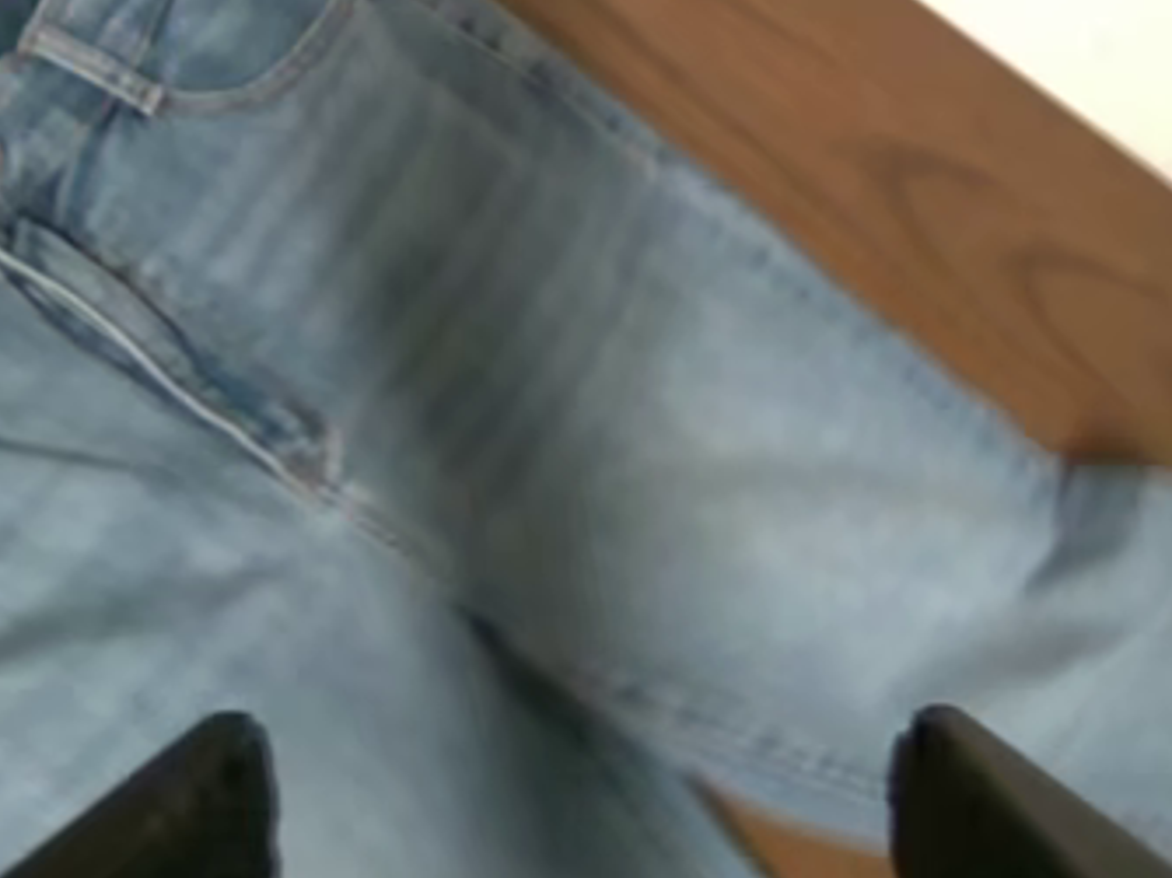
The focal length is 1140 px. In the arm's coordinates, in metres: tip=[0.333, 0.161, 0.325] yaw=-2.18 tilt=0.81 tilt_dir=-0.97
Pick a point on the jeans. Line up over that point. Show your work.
Jeans: pixel (215, 365)
Where the gripper would land: (249, 716)
Offset right in the picture ≈ -0.024 m
Offset up in the picture ≈ 0.125 m
Picture right, in the arm's axes = (cos(yaw), sin(yaw)) = (cos(-2.18), sin(-2.18)) = (-0.572, -0.820)
Picture up, in the arm's axes = (-sin(yaw), cos(yaw)) = (0.820, -0.572)
Move = offset right · picture right + offset up · picture up = -0.024 · (-0.572, -0.820) + 0.125 · (0.820, -0.572) = (0.116, -0.052) m
Goal = tip + move = (0.333, 0.161) + (0.116, -0.052) = (0.449, 0.109) m
Length of the move = √(0.116² + (-0.052)²) = 0.127 m
Already lined up (within 0.02 m)? 0.127 ≥ 0.02, so no
